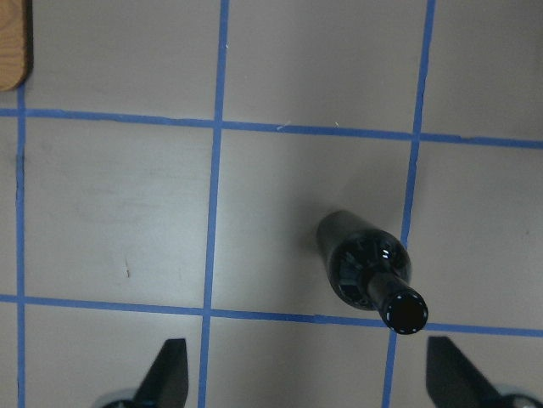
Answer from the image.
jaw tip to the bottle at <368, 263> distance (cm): 17.1
